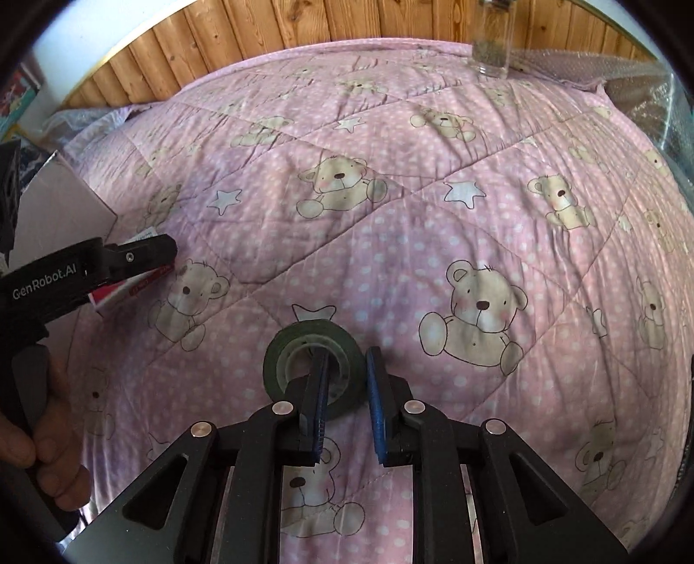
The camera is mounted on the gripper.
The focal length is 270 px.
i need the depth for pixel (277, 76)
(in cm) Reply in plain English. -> Looking through the camera, pixel (277, 76) is about 31.2 centimeters away.
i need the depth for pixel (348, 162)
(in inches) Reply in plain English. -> Seen from the camera, pixel (348, 162) lies at a depth of 7.2 inches.
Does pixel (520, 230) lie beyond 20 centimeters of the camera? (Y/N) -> N
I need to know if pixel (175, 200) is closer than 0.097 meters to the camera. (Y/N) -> N
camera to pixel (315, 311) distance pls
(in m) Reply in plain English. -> From where the picture was taken, pixel (315, 311) is about 0.136 meters away.
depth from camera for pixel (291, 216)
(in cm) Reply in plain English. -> From the viewpoint of this photo, pixel (291, 216) is 16.6 centimeters away.
